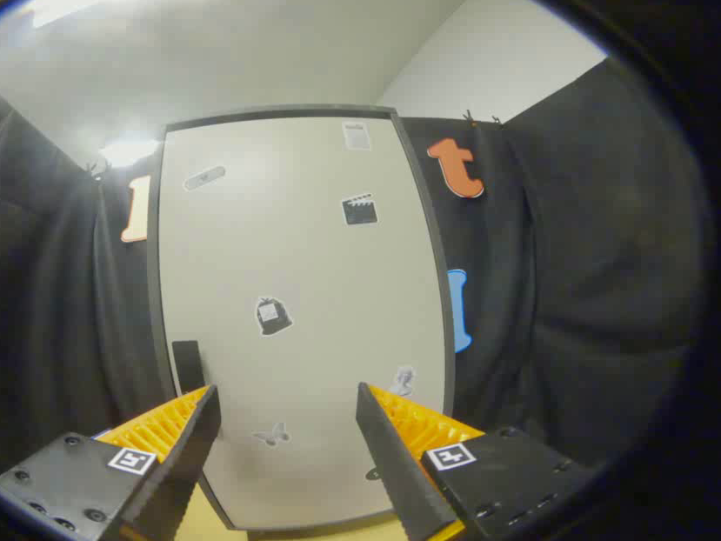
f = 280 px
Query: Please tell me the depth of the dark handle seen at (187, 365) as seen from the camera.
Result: Roughly 20.5 cm from the viewpoint.
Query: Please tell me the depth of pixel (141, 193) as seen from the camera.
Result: Roughly 77.8 cm from the viewpoint.
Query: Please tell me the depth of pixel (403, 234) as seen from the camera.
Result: Roughly 30.4 cm from the viewpoint.
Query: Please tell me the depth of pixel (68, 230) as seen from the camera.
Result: Roughly 54.8 cm from the viewpoint.
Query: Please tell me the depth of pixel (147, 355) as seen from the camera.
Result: Roughly 68.2 cm from the viewpoint.
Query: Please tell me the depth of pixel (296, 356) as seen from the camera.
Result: Roughly 24.8 cm from the viewpoint.
